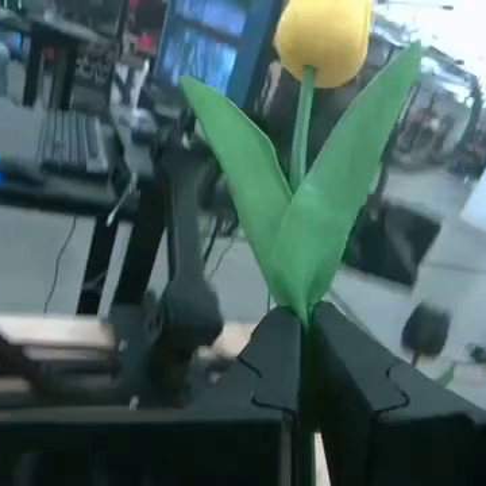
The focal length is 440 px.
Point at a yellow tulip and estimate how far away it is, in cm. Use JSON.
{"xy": [323, 26], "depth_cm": 13.7}
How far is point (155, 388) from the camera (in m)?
0.583
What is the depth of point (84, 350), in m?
0.618
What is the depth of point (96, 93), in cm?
333.3
